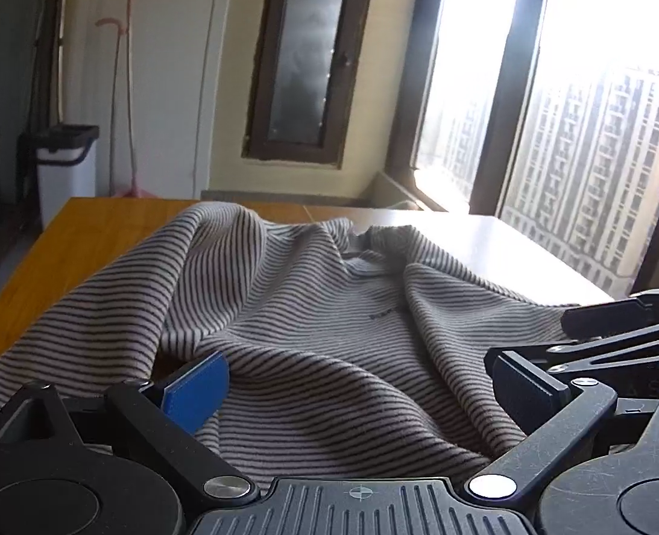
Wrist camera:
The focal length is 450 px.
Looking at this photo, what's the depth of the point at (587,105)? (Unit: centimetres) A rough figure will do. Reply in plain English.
103 cm from the camera.
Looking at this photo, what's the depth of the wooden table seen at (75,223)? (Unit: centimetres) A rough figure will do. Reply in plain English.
37 cm from the camera.
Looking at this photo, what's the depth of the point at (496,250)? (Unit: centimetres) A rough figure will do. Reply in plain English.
49 cm from the camera.
